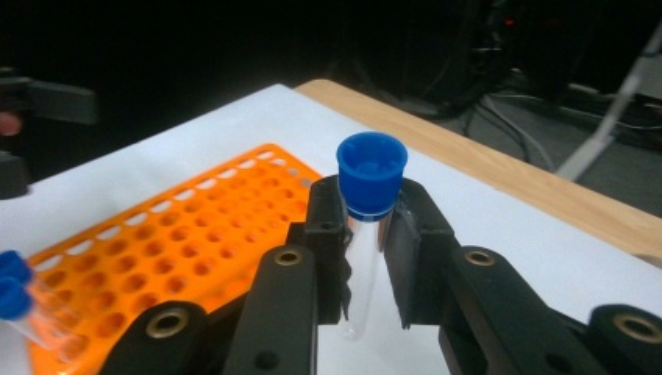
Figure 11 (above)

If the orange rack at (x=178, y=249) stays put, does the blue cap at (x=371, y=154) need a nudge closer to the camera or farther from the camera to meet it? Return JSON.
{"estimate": "farther"}

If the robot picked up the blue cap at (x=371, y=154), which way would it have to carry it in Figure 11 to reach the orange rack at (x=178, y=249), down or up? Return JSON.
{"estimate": "down"}

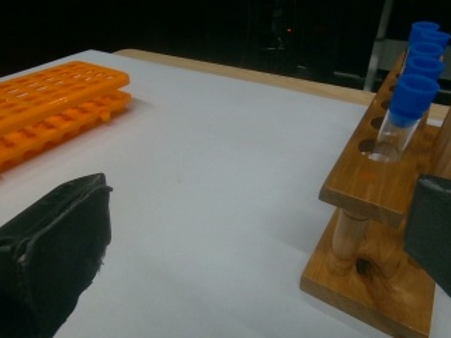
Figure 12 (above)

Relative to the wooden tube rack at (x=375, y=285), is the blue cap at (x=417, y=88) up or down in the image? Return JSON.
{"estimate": "up"}

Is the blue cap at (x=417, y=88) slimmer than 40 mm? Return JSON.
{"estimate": true}

